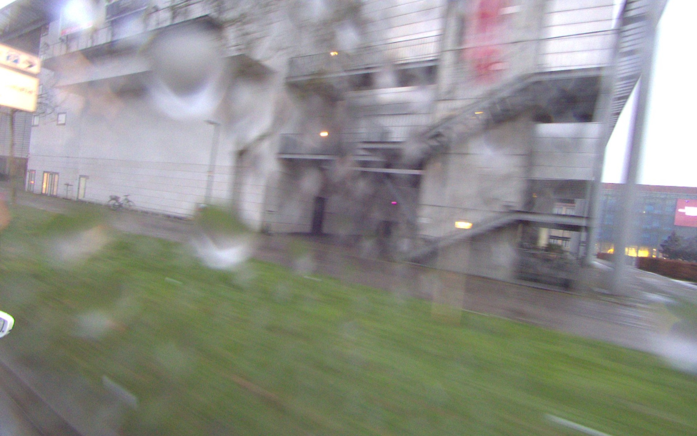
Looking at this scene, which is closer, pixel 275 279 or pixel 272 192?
pixel 275 279

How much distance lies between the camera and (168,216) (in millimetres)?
22703

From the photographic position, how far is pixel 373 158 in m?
16.6

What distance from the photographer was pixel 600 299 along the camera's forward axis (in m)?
10.1

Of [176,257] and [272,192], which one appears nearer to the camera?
[176,257]

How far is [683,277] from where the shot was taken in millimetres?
23431

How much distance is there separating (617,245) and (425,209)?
21.2 feet

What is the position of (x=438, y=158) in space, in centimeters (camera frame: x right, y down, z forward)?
(359, -270, 1449)

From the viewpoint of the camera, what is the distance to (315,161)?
797 inches

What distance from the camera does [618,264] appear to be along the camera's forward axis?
1130 centimetres

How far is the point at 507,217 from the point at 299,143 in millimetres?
13480

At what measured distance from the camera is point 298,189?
21634 mm

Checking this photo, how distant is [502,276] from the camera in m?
13.1

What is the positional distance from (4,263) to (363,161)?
13255mm

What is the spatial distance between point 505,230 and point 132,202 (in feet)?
81.9

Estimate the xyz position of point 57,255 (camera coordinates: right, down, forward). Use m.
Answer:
(-5.45, 0.50, 6.67)

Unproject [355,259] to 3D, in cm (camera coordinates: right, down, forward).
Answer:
(20, 109, 1264)

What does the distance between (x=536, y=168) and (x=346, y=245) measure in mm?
9376

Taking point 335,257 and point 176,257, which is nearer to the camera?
point 176,257

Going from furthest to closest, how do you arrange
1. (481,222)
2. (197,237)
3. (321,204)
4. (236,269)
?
1. (321,204)
2. (197,237)
3. (481,222)
4. (236,269)

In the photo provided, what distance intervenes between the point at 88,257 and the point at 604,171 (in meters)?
29.2

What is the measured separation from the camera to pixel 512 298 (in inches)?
347

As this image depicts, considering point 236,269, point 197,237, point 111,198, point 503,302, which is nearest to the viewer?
point 236,269
